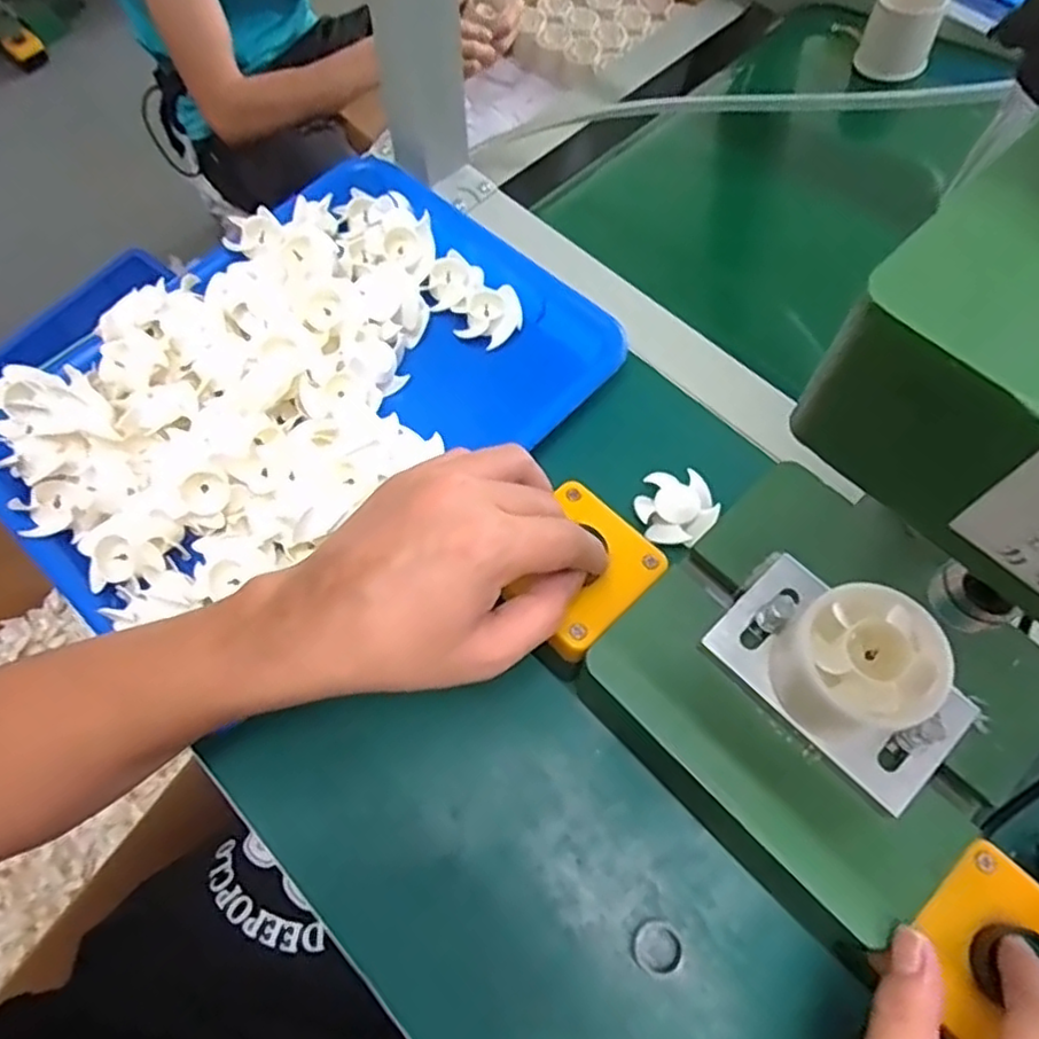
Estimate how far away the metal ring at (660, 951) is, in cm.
33.0
